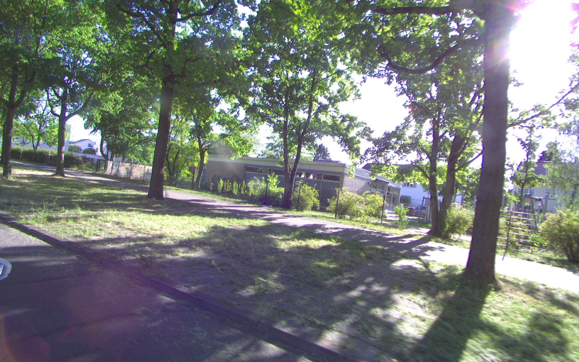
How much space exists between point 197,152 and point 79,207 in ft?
56.5

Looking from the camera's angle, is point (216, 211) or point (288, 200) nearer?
point (216, 211)

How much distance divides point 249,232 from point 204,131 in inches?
608

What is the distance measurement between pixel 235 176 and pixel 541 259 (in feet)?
75.0

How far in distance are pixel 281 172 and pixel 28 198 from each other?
19.5 meters

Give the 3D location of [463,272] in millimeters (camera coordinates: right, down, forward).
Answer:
(3566, 1662, 6160)

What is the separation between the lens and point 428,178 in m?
14.9

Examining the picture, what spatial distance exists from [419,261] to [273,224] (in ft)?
16.6

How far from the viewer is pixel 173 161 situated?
2558cm

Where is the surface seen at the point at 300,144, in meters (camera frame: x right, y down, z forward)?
(0.63, -2.71, 19.06)

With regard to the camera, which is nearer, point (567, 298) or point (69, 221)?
point (567, 298)

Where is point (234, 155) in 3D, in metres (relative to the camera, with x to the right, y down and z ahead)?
(-4.77, -2.79, 25.35)

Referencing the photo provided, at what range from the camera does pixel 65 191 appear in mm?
13122

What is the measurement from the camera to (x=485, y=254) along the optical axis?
5.69 m

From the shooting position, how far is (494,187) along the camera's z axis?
18.7ft

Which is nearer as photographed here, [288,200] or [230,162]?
[288,200]

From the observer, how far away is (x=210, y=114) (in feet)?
73.7

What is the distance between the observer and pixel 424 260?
790 cm

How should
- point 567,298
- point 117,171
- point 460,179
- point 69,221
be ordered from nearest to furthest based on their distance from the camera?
point 567,298
point 69,221
point 460,179
point 117,171

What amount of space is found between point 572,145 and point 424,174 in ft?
88.3

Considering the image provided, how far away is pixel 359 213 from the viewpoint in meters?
18.2

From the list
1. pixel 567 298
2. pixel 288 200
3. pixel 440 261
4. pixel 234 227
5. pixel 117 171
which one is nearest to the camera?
pixel 567 298

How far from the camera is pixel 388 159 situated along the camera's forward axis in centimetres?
1598
